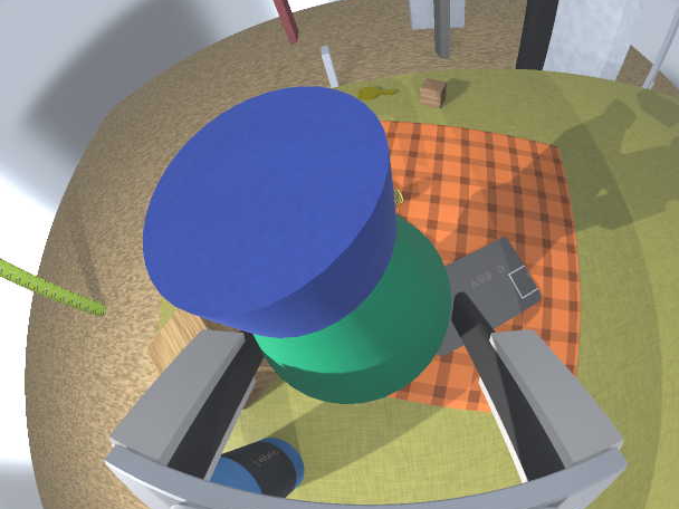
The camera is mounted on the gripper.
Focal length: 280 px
To bring the jaws onto the key vertically in the wrist view, the gripper should travel 155 mm up.
To bring the jaws onto the bottle at (300, 245) vertically in the wrist view, the gripper should travel 52 mm up.
To bring the jaws onto the cube at (432, 93) vertically in the wrist view, the gripper should travel 147 mm up.
To bring the jaws onto point (552, 147) vertically in the wrist view, the gripper should travel 101 mm up.
To bring the jaws onto point (665, 256) vertically in the wrist view, the gripper should travel 20 mm up.
To bring the jaws onto point (486, 73) vertically in the wrist view, the gripper should travel 203 mm up.
In the gripper's forward direction, the gap from the tips to the key measures 201 mm.
Moving straight along its axis, the tool tip reaches the level of the card after 52 mm.
